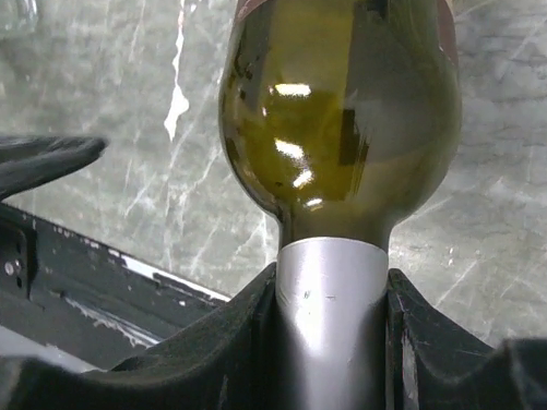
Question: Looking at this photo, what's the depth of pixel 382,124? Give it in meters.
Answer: ~0.115 meters.

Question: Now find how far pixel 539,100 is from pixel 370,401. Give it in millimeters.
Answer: ~198 millimeters.

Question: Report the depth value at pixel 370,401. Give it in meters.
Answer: ~0.104 meters.

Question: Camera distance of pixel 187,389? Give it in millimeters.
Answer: ~64 millimeters.

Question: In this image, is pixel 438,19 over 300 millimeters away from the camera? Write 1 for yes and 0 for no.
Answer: 0

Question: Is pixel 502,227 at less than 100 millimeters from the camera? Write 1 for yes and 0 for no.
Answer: 0

